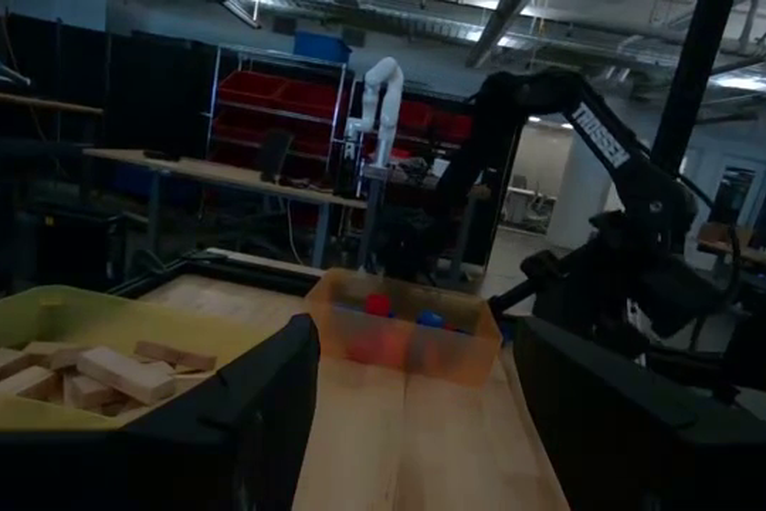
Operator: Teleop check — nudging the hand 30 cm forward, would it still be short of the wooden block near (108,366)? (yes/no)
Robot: No
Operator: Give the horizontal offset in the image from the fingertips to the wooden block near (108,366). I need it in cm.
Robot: Left 22.9 cm
